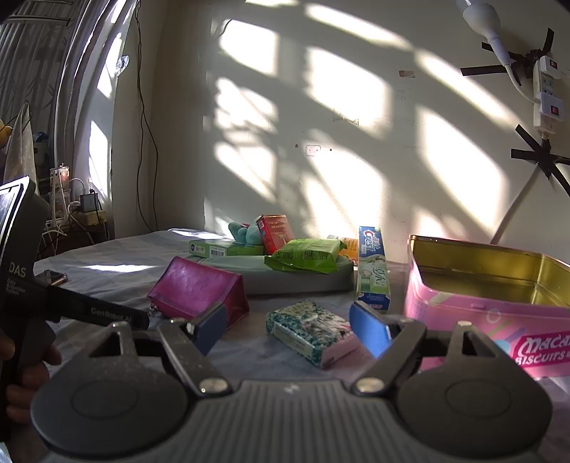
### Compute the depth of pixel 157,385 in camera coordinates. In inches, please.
It's roughly 2.0 inches from the lens.

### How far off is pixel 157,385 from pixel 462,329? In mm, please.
It comes to 99 millimeters.

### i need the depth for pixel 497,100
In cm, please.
The camera is 34.4 centimeters from pixel 497,100.

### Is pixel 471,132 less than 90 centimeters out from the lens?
Yep

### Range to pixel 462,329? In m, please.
Pixel 462,329 sits about 0.078 meters away.

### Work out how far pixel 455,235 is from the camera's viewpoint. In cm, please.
Depth: 45.2 centimeters.

